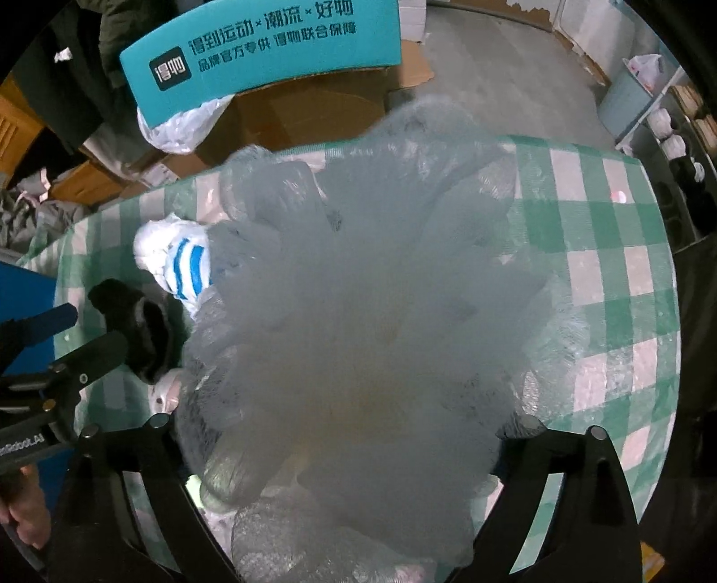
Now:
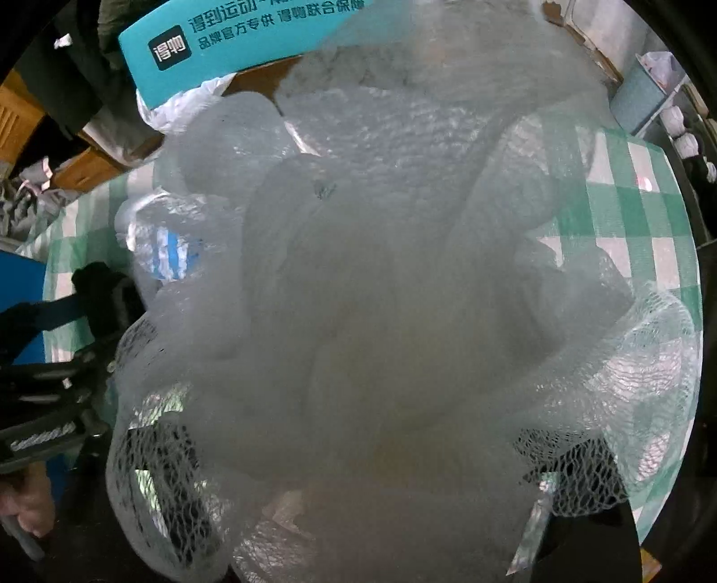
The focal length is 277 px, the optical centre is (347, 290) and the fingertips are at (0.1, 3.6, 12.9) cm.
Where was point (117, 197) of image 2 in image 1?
[128, 218]
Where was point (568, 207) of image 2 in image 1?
[538, 227]
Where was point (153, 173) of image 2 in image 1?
[164, 198]
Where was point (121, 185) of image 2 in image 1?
[132, 207]
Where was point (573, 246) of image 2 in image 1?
[542, 261]
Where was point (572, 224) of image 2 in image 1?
[543, 241]
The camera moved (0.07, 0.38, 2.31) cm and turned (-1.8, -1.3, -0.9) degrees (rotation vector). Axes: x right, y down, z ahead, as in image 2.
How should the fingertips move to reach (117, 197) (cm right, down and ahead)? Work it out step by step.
Same point in image 1: (128, 218)
Lens distortion: too large to triangulate
Depth by eye ≈ 14.4 cm
Right of the camera ≈ -17.1 cm
Down from the camera ≈ -6.9 cm
From the fingertips = (right, down, depth) − fingertips = (-17.1, -6.9, 14.4) − (0.1, 3.6, 12.9) = (-17.2, -10.5, 1.5) cm
Is that point where the fingertips would close? no
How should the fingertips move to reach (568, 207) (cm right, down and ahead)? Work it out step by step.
Same point in image 1: (538, 227)
Lens distortion: too large to triangulate
Depth by eye ≈ 11.2 cm
Right of the camera ≈ 12.3 cm
Down from the camera ≈ -4.6 cm
From the fingertips = (right, down, depth) − fingertips = (12.3, -4.6, 11.2) − (0.1, 3.6, 12.9) = (12.2, -8.2, -1.7) cm
Is that point where the fingertips would close? no
